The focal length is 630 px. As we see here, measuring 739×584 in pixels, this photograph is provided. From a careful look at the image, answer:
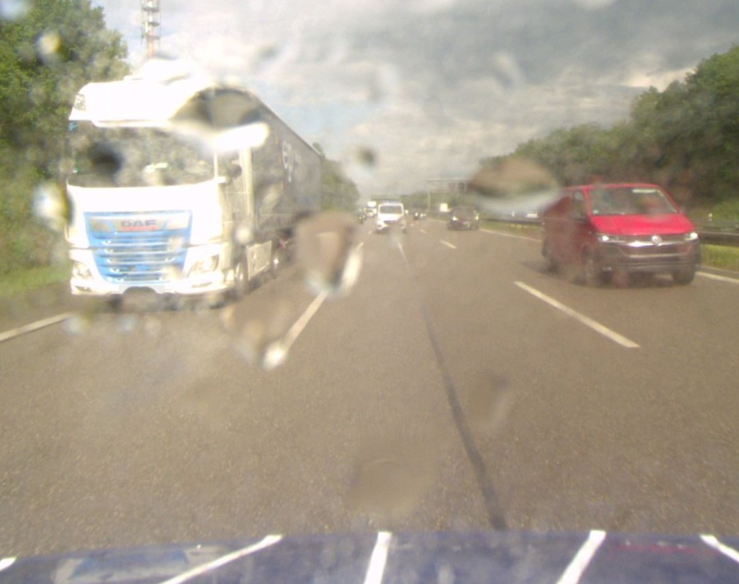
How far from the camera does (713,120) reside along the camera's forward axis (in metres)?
63.7

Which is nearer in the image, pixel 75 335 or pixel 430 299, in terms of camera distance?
pixel 75 335

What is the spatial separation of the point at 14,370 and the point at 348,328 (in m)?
4.07

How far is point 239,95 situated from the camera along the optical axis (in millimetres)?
11497

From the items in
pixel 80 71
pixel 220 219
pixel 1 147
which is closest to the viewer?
pixel 220 219

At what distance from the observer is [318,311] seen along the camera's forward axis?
1054 cm

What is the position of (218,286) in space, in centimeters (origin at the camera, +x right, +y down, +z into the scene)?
(-237, -14, 1005)

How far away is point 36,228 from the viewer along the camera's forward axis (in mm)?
22860

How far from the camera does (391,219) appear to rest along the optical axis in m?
40.7

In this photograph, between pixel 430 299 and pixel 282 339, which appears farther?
pixel 430 299

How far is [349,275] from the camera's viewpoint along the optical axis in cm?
1607

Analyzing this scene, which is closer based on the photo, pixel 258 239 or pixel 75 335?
pixel 75 335

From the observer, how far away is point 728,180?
61645 millimetres

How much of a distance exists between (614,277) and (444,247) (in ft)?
37.8

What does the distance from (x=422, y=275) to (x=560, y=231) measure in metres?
3.38

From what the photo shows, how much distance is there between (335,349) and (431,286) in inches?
224

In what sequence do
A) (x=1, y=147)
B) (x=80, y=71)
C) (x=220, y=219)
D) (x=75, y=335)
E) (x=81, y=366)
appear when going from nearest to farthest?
(x=81, y=366)
(x=75, y=335)
(x=220, y=219)
(x=1, y=147)
(x=80, y=71)

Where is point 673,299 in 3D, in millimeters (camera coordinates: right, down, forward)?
(4962, 81, 10175)

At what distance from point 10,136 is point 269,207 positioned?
1939 centimetres

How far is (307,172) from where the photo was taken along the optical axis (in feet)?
68.0

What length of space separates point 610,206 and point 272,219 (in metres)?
7.57

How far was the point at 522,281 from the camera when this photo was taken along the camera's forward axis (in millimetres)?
13174

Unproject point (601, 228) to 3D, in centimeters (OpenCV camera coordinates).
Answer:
(457, -128, 1217)
